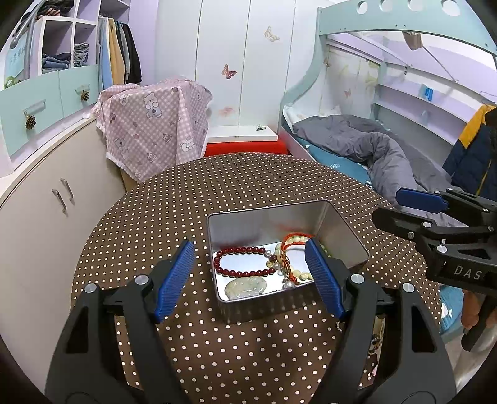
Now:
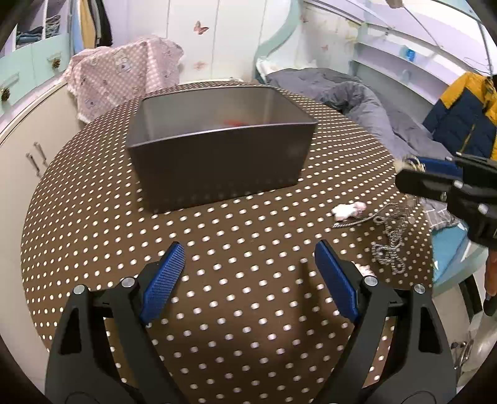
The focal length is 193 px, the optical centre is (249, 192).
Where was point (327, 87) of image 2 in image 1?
[352, 137]
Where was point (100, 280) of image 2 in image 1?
[183, 377]
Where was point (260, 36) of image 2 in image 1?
[286, 83]
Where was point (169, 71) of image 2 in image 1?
[198, 116]
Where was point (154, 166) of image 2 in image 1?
[242, 308]
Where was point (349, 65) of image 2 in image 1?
[371, 108]
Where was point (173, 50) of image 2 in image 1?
[202, 95]
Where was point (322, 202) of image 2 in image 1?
hidden
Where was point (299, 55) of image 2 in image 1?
[323, 100]
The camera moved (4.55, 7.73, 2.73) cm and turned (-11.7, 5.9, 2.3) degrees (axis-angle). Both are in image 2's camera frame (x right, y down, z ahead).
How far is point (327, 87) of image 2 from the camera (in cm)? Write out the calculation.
Match in image 1: (352, 137)
Lens distortion: too large to triangulate
Depth: about 107.1 cm
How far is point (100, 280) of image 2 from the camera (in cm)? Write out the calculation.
Match in image 1: (183, 377)
Lens distortion: too large to triangulate
Depth: about 9.8 cm
